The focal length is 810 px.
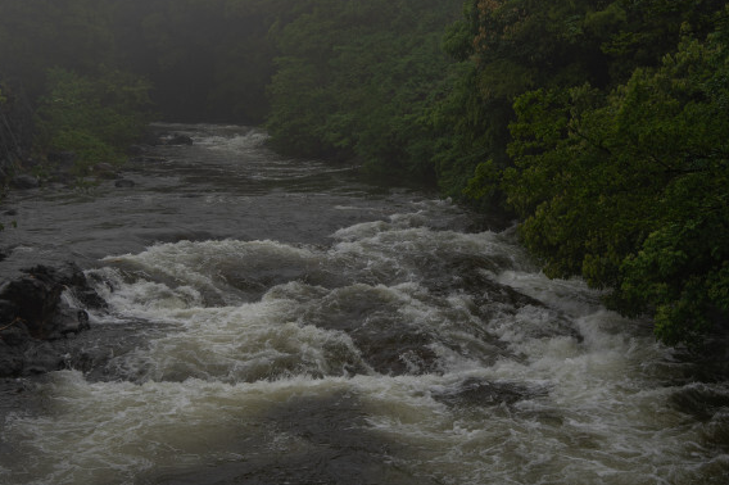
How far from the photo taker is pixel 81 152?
30.0m

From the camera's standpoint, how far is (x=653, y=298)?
11.4m

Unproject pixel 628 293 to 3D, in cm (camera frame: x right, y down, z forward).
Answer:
(327, 63, 1044)

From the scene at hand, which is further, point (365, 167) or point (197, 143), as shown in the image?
point (197, 143)

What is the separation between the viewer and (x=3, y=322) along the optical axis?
11.9m

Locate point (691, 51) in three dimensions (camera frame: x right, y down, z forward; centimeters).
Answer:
(568, -334, 1474)

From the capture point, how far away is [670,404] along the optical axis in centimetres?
1060

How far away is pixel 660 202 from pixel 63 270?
31.8ft

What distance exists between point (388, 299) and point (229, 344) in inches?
124

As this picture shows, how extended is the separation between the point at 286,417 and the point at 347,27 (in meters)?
32.5

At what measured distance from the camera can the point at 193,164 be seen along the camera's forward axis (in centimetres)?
3113

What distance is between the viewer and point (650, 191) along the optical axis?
10.6 meters

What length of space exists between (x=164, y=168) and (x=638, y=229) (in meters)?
21.7

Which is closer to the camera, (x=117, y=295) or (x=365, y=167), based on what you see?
(x=117, y=295)

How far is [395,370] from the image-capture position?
11.6m

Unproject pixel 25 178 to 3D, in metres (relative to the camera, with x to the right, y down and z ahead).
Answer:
(-10.78, -2.02, 24.73)

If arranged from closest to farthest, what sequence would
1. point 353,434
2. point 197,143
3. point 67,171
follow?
point 353,434 → point 67,171 → point 197,143

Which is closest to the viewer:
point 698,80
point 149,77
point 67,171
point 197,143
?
point 698,80

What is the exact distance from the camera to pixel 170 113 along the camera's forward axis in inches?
2073

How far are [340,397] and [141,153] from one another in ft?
85.0

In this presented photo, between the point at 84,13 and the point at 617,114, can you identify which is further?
the point at 84,13

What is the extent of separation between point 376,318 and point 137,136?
90.0 feet

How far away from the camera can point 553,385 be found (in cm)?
1126
